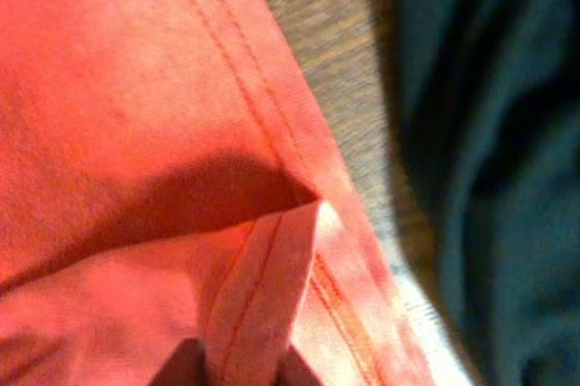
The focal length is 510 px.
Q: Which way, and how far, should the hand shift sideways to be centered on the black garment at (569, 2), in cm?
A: right 7.4 cm
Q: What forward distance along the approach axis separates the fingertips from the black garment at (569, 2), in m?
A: 0.046 m
